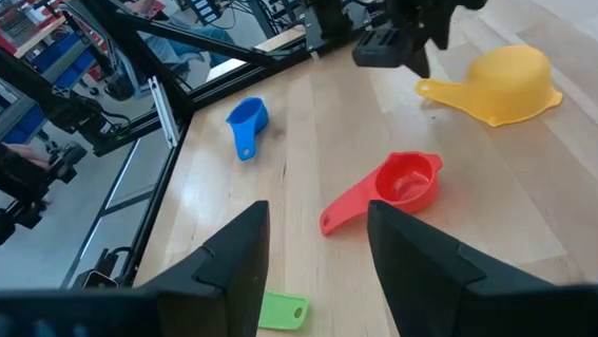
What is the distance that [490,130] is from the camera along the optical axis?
36.0cm

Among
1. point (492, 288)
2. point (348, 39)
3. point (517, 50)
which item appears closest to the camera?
point (492, 288)

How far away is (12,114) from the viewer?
9.823 feet

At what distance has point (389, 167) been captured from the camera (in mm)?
355

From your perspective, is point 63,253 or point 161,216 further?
point 63,253

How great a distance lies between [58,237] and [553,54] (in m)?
2.996

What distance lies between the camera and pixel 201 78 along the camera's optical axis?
81.7 cm

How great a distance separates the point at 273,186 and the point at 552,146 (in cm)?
30.5

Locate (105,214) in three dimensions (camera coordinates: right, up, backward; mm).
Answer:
(-1347, -323, -2363)

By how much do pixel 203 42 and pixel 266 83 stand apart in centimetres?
14.1

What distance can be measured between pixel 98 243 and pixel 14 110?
1.867 meters

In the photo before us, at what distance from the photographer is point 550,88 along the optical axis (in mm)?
339

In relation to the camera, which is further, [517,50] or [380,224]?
[517,50]

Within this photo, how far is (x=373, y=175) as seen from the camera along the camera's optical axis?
0.353 meters

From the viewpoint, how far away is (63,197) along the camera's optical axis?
2911 mm

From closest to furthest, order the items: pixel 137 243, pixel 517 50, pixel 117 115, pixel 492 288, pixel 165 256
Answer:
pixel 492 288, pixel 517 50, pixel 165 256, pixel 137 243, pixel 117 115

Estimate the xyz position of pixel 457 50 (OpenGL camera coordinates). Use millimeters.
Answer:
(219, 163, -471)

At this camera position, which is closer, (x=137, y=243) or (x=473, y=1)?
(x=473, y=1)

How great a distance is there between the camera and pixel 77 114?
0.738m

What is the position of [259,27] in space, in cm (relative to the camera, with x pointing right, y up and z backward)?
(-23.9, 85.8, -206.7)

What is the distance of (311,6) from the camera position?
617 millimetres

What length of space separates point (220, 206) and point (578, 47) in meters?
0.471

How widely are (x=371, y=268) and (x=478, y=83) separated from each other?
0.713ft
